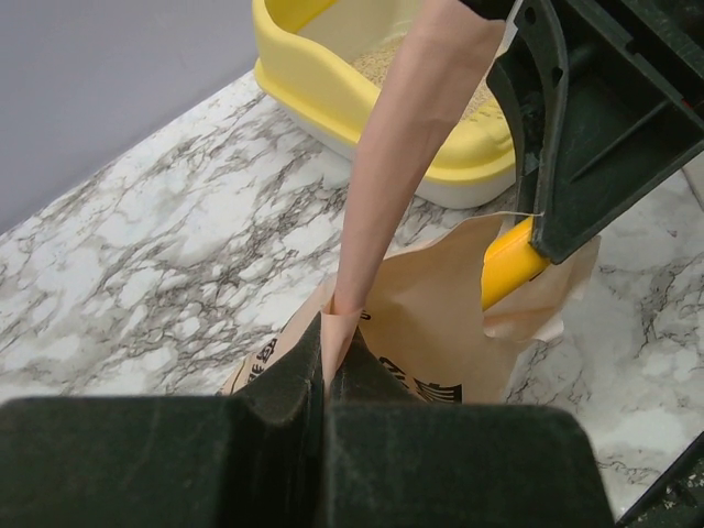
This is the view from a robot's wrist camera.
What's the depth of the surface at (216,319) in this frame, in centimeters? 44.5
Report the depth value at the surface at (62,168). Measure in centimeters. 61.6
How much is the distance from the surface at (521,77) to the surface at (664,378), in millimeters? 254
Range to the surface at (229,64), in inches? 26.3
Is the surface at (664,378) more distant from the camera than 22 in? no
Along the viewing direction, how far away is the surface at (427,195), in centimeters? 42.9
